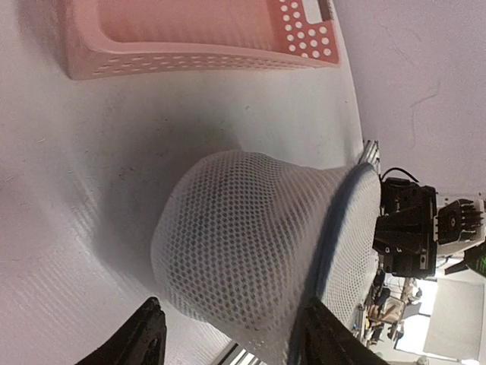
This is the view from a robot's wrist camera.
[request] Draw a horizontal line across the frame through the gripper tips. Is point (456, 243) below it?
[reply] No.
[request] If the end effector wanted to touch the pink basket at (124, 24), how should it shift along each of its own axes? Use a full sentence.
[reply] Measured from the fingertips in the gripper frame, the pink basket lies 8.8 cm to the left, 12.5 cm up and 14.1 cm forward.
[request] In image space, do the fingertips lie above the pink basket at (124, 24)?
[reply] No.
